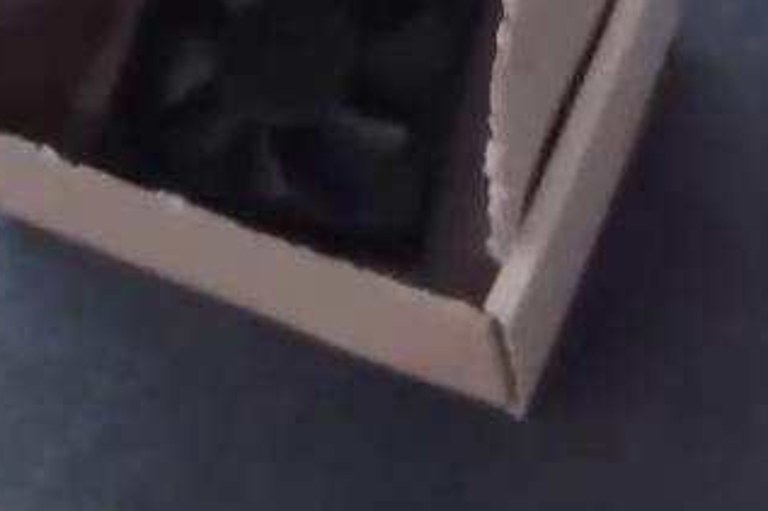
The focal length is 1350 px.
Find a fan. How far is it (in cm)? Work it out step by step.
Pixel: (291, 85)
Endpoints: (144, 15), (455, 101)
Apparent size = √((455 − 144)² + (101 − 15)²) = 323 px
Real size ≈ 9.6 cm
Distance = focal length × real size / apparent size = 1350 × 9.6 / 323 = 40.1 cm
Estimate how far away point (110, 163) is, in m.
0.38
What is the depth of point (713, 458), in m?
0.34
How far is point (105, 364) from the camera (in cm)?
38.0
